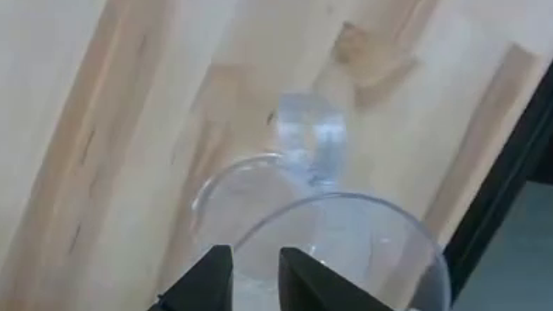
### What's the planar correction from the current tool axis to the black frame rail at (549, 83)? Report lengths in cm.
Move the gripper 15.1 centimeters right and 2.8 centimeters up.

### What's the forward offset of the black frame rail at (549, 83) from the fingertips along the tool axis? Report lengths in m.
0.126 meters forward.

